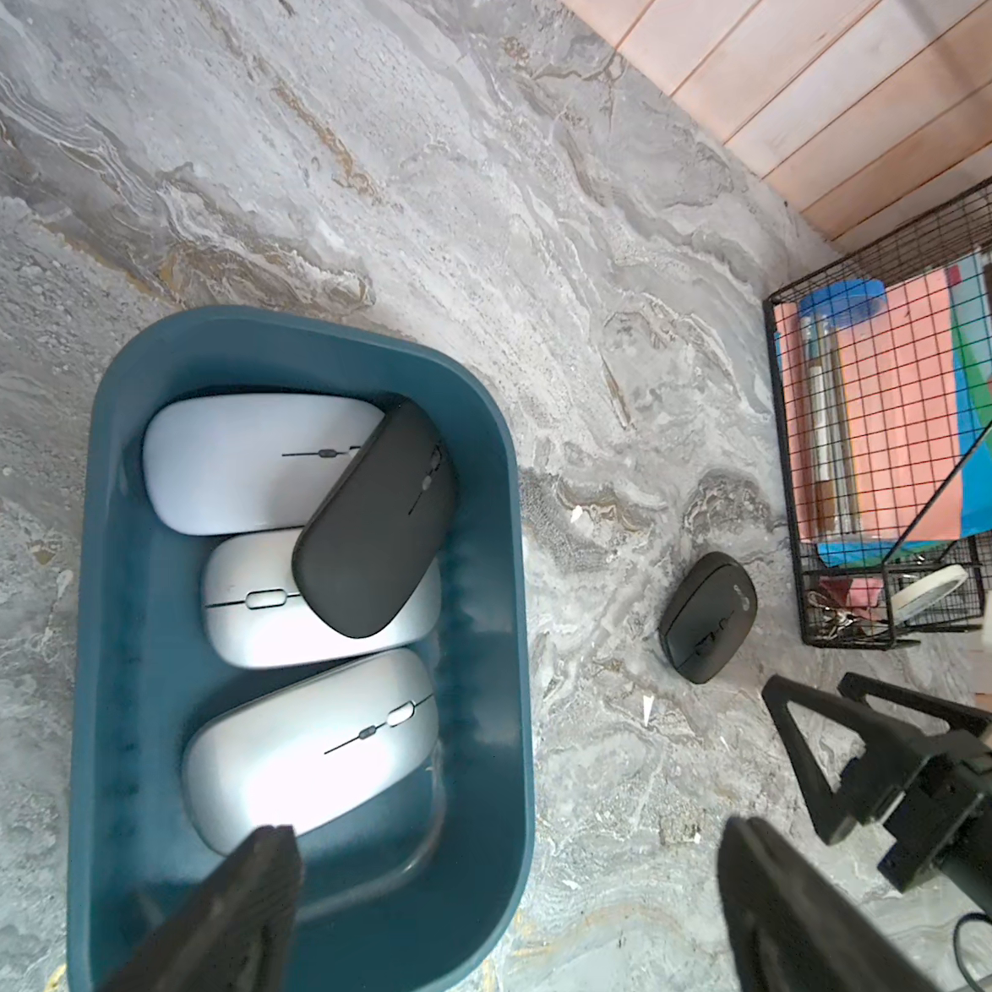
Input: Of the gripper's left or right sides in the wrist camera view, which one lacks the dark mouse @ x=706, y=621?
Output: left
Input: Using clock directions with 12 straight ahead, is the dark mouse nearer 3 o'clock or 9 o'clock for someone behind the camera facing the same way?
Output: 3 o'clock
